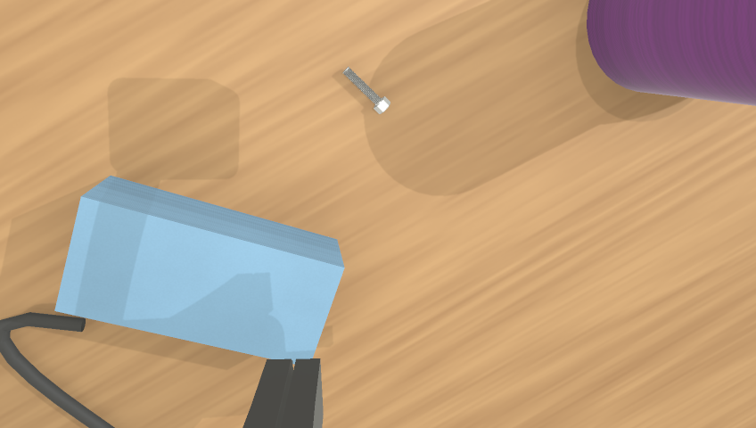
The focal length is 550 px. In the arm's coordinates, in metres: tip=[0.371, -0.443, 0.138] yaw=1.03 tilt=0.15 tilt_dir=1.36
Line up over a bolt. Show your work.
Bolt: pixel (368, 92)
Going straight down, the gripper lands at: (291, 219)
Error right in the image ≈ 0.036 m
Error up in the image ≈ 0.057 m
Image right, in the arm's axes = (cos(yaw), sin(yaw)) = (cos(1.03), sin(1.03)) = (0.515, 0.857)
Image up, in the arm's axes = (-sin(yaw), cos(yaw)) = (-0.857, 0.515)
Move = error right * image right + error up * image up = 0.036 * (0.515, 0.857) + 0.057 * (-0.857, 0.515) = (-0.030, 0.060) m
Goal = tip + move = (0.371, -0.443) + (-0.030, 0.060) = (0.341, -0.383) m
Distance to move = sqrt((-0.030)^2 + 0.060^2) = 0.067 m
Already lined up (within 0.02 m)? 0.067 >= 0.02, so no
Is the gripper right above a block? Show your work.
Block: pixel (198, 272)
Going straight down, the gripper lands at: (291, 219)
Error right in the image ≈ -0.037 m
Error up in the image ≈ -0.008 m
Image right, in the arm's axes = (cos(yaw), sin(yaw)) = (cos(1.03), sin(1.03)) = (0.515, 0.857)
Image up, in the arm's axes = (-sin(yaw), cos(yaw)) = (-0.857, 0.515)
Move = error right * image right + error up * image up = -0.037 * (0.515, 0.857) + (-0.008) * (-0.857, 0.515) = (-0.012, -0.036) m
Goal = tip + move = (0.371, -0.443) + (-0.012, -0.036) = (0.359, -0.479) m
Distance to move = sqrt((-0.012)^2 + (-0.036)^2) = 0.038 m
Lined up (within 0.02 m)? 0.038 >= 0.02, so no
